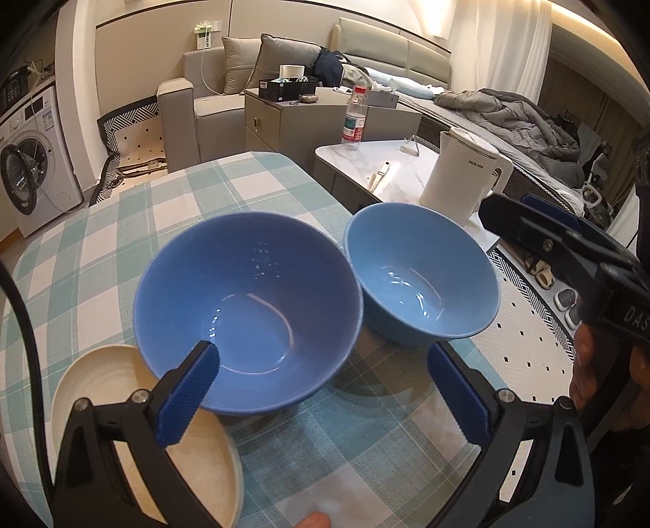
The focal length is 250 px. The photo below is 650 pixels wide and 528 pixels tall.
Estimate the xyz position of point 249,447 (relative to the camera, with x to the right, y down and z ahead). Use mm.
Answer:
(-63, 152, 167)

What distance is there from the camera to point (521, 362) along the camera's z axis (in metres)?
0.709

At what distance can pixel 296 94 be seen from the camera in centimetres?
70.7

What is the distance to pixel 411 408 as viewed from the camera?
20.5cm

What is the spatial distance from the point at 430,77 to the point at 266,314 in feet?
10.817

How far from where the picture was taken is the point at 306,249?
8.56 inches

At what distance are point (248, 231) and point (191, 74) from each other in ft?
5.927

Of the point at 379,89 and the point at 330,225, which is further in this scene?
the point at 379,89

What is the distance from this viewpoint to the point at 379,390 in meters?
0.216

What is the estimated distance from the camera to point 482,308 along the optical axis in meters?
0.207

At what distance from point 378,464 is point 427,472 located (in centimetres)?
5.3

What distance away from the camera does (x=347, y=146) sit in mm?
771

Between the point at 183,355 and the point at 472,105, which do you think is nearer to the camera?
the point at 183,355

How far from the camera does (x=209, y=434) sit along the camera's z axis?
0.152 meters

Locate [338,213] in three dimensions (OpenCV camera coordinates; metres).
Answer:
(0.023, -0.087, 0.382)

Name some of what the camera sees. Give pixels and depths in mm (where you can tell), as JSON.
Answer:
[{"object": "cream plate", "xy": [102, 386]}, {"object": "dark blue bowl", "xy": [248, 309], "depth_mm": 232}, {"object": "table", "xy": [102, 244]}]

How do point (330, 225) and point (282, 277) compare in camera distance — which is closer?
point (282, 277)

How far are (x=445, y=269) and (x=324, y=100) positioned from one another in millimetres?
812
